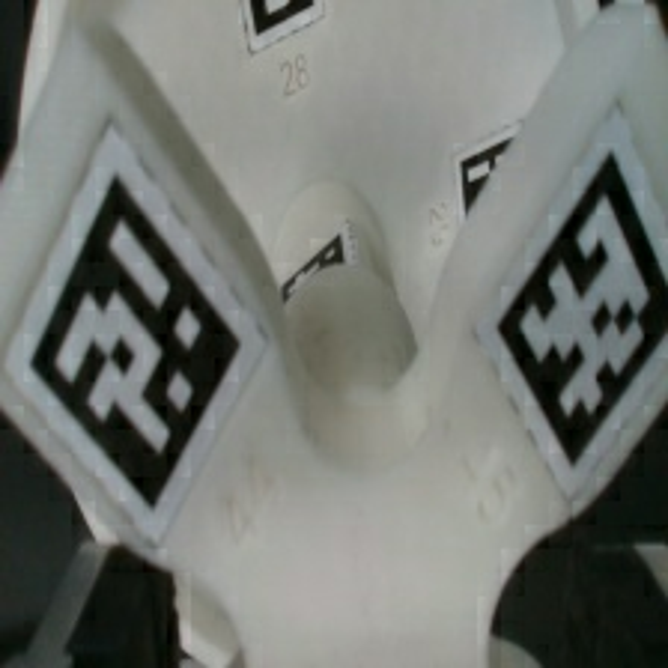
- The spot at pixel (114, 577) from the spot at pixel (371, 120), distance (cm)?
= 12.5
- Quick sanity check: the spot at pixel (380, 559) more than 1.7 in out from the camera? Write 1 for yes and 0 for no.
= 1
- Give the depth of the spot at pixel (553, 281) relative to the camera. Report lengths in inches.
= 2.7
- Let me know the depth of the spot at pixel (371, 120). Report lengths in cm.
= 16.9
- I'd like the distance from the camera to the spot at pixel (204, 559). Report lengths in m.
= 0.063
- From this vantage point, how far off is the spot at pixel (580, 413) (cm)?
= 7.3
